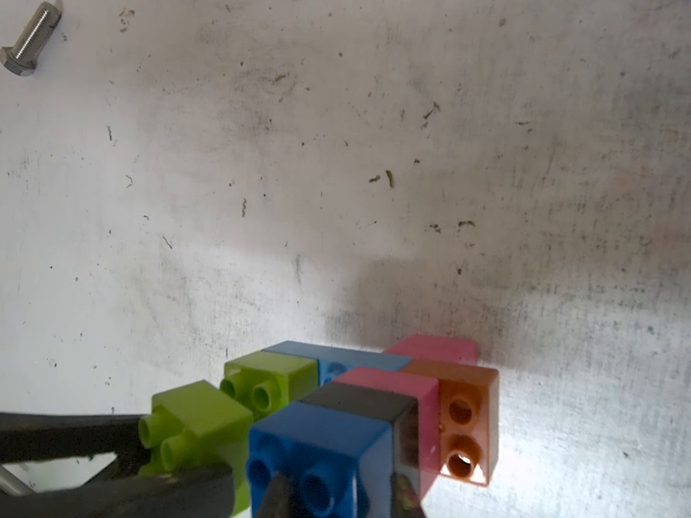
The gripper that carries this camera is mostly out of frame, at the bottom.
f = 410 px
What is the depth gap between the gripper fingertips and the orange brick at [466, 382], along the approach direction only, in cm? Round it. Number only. 5
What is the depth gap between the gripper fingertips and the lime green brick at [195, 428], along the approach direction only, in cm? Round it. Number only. 4
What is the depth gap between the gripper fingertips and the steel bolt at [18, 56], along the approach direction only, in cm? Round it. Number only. 32
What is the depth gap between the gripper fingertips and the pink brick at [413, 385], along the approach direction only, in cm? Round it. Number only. 4
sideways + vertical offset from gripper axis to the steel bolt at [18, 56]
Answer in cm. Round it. 28 left / 8 up
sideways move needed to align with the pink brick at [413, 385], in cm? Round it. 2 right
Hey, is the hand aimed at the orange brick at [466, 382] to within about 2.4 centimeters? no
